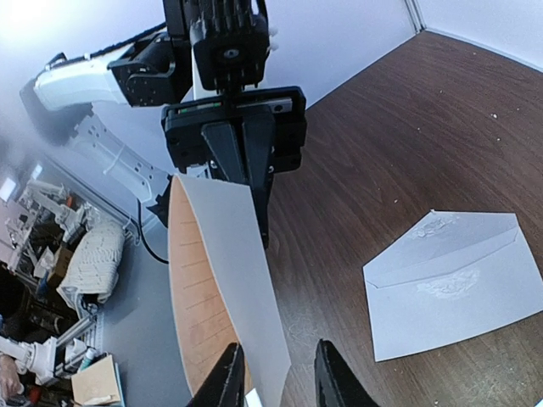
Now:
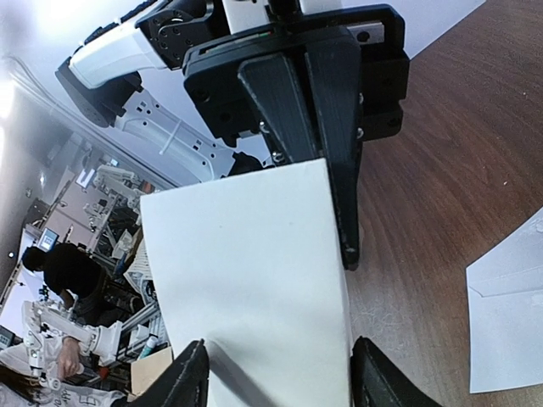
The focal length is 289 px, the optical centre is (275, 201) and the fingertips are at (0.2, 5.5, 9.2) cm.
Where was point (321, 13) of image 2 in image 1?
[252, 91]
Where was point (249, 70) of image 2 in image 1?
[208, 130]
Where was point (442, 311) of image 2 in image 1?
[346, 301]
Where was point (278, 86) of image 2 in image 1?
[225, 142]
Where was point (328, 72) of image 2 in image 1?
[255, 135]
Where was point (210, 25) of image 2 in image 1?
[172, 80]
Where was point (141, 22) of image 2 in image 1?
[114, 66]
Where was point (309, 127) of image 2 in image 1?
[242, 168]
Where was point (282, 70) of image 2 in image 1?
[228, 132]
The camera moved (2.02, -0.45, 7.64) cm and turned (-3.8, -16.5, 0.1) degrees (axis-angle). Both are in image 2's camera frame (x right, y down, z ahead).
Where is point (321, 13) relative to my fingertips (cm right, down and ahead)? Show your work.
Same point in image 1: (252, 91)
Lens distortion: too large to triangulate
Depth ≈ 11.2 cm
Right of the camera ≈ 2.1 cm
Down from the camera ≈ -8.7 cm
Offset = (right, down, depth) − fingertips = (2.1, -8.7, 11.2) − (0.2, 5.5, 9.2) = (1.9, -14.2, 2.0) cm
Between the fingers? no
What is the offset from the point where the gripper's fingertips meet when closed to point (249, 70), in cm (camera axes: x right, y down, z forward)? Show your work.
Same point in image 1: (208, 130)
Lens distortion: small
With the camera's turn undone = (208, 130) rotated by (3.8, 16.5, -0.1) degrees = (292, 111)
Disparity in x = 292 − 249 = 43 px
Pixels from centre = 292 − 275 = 17 px
Depth = (focal length × move right − pixels from centre × move ahead) ÷ disparity = (289 × 2.02 − 17 × 7.64) ÷ 43 = (583.78 − 129.88) ÷ 43 = 453.9 ÷ 43 = 10.6 cm
Right of the camera ≈ -1.0 cm
Down from the camera ≈ -5.2 cm
Offset = (right, down, depth) − fingertips = (-1.0, -5.2, 10.6) − (0.2, 5.5, 9.2) = (-1.2, -10.7, 1.4) cm
Between the fingers? no
